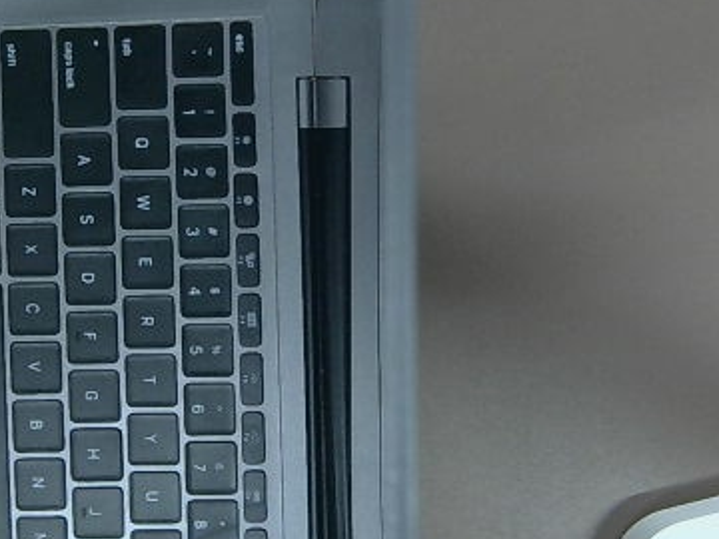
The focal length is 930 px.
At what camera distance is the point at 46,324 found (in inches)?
12.14

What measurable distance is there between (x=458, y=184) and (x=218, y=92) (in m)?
0.10

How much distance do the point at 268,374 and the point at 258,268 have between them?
37 mm

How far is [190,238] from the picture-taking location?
1.029ft

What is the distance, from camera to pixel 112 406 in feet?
1.03

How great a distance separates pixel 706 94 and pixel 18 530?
29.9cm

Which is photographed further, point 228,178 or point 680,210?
point 680,210

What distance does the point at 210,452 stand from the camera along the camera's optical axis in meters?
0.32

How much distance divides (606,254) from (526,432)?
0.07 metres

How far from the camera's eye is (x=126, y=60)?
31.0 cm

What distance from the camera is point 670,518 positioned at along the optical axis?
36.5cm

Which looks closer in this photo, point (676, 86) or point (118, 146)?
point (118, 146)

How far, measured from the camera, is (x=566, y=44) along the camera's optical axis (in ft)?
1.16

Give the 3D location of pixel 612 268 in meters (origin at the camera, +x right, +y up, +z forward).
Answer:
(0.097, 0.001, 0.362)

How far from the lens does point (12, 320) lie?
307mm

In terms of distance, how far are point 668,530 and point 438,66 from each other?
19.5 centimetres

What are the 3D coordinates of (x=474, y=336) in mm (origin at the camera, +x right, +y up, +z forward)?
(43, -25, 352)

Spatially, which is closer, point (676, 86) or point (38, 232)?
point (38, 232)

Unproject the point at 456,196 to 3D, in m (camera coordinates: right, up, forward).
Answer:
(0.036, 0.027, 0.348)

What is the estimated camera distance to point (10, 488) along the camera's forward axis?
0.31 m

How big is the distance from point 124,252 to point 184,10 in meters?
0.09
